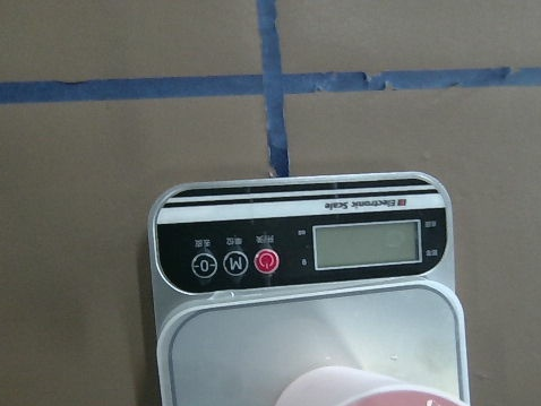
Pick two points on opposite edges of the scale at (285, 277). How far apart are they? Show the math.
Actual size ≈ 14.3 cm
Edge pixels: (159, 368), (464, 346)
Apparent size = √((464 − 159)² + (368 − 346)²) = 306 px
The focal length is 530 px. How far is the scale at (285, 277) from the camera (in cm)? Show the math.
Depth = focal length × actual size / apparent size = 530 × 14.3 / 306 = 24.8 cm
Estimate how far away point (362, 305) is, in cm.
24.5
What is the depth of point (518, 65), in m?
0.290
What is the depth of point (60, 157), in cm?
25.2
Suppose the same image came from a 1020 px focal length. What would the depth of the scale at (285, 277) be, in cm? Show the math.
Depth = focal length × actual size / apparent size = 1020 × 14.3 / 306 = 47.7 cm
